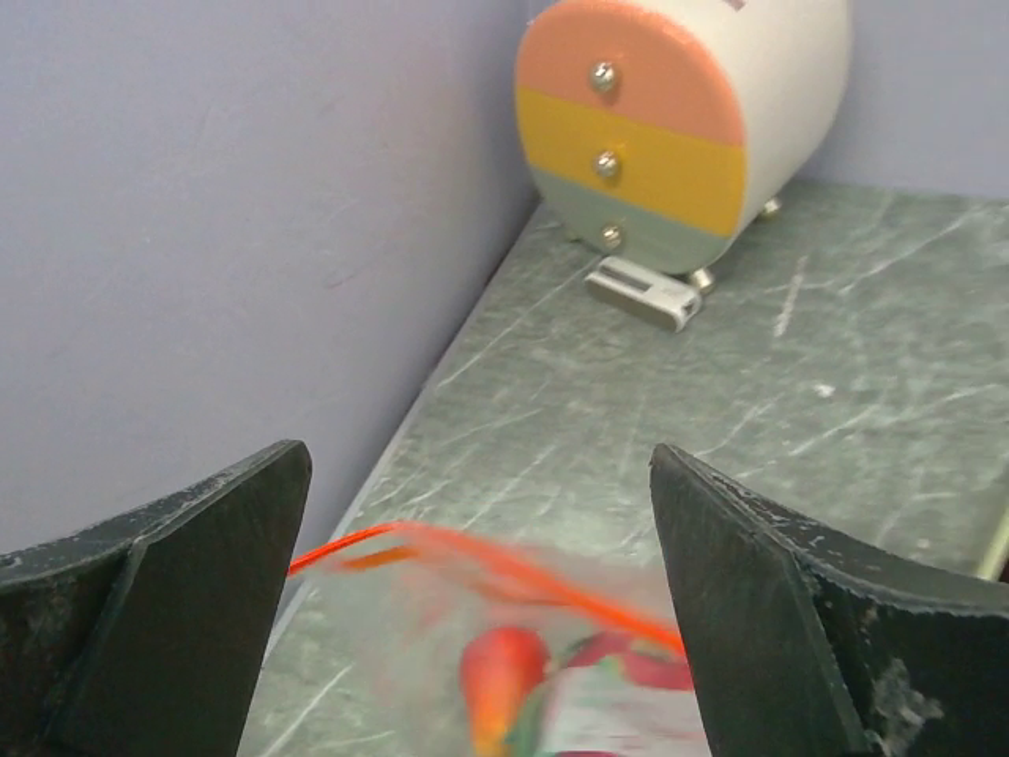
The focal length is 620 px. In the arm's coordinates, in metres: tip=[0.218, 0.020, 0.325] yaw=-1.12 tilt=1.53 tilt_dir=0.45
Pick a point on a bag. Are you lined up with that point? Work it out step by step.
Bag: at (495, 650)
Where the gripper would land if it went straight down: (586, 708)
Error right in the image ≈ -0.058 m
Error up in the image ≈ 0.035 m
Image right, in the arm's axes = (cos(yaw), sin(yaw)) = (cos(-1.12), sin(-1.12)) = (0.436, -0.900)
Image up, in the arm's axes = (-sin(yaw), cos(yaw)) = (0.900, 0.436)
Move = error right × image right + error up × image up = -0.058 × (0.436, -0.900) + 0.035 × (0.900, 0.436) = (0.006, 0.067) m
New position = tip + move = (0.218, 0.020) + (0.006, 0.067) = (0.224, 0.087) m
Distance to move = √(0.006² + 0.067²) = 0.067 m
Lined up (within 0.02 m)? 0.067 ≥ 0.02, so no
